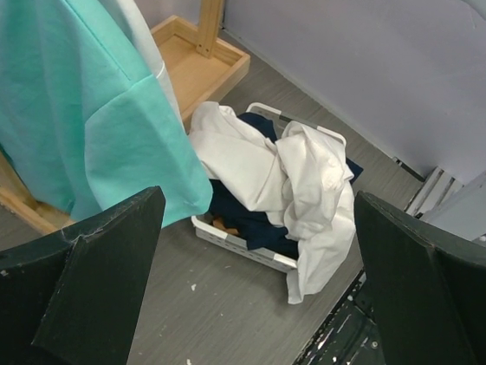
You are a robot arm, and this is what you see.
[request] With pixel x increasing to the right, is the cloth at <85, 124>'s x-coordinate minus the image centre's x negative or positive?
A) negative
B) positive
[reply] A) negative
[request] Where would you grab the cloth at <85, 124>, its left or right side, to pull it in toward the middle of the image?
A) right
B) left
[reply] A) right
